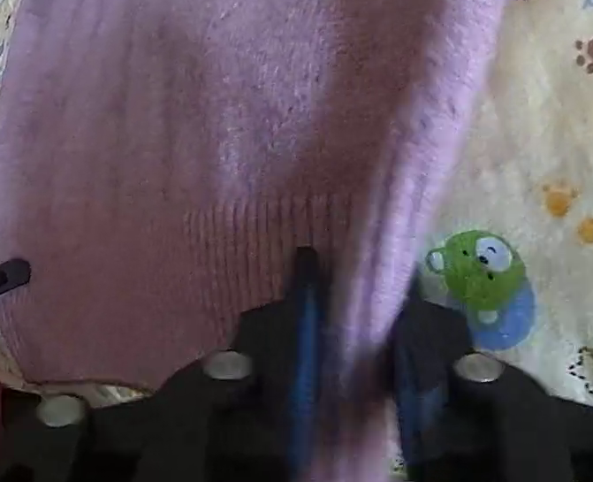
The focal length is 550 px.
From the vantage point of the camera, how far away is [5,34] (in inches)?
23.95

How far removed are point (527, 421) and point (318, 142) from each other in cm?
9.3

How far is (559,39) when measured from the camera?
96mm

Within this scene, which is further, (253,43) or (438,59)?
(253,43)

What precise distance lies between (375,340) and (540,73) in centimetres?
6.3

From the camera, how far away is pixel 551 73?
98 mm

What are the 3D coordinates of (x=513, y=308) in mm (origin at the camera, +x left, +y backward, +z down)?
(-45, -108, 15)

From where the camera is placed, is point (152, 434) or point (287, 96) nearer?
point (152, 434)

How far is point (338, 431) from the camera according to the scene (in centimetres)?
10.9

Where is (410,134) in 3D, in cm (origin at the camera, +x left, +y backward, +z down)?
(-2.3, -10.7, -2.1)

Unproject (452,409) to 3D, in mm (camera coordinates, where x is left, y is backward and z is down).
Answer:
(-24, -81, 28)

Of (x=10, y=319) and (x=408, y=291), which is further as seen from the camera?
(x=10, y=319)

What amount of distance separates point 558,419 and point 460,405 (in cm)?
1.6

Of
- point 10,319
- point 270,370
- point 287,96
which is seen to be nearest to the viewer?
point 270,370

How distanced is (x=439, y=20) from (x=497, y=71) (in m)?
0.017

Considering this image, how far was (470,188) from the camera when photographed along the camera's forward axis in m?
0.113

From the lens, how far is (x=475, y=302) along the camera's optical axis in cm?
11.4

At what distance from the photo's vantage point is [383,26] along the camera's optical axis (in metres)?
0.126

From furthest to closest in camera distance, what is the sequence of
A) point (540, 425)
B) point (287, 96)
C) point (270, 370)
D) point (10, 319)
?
point (10, 319)
point (287, 96)
point (270, 370)
point (540, 425)

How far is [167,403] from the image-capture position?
8.2 centimetres

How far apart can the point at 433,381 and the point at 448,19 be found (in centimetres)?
7.4

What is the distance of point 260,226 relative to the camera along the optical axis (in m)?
0.159
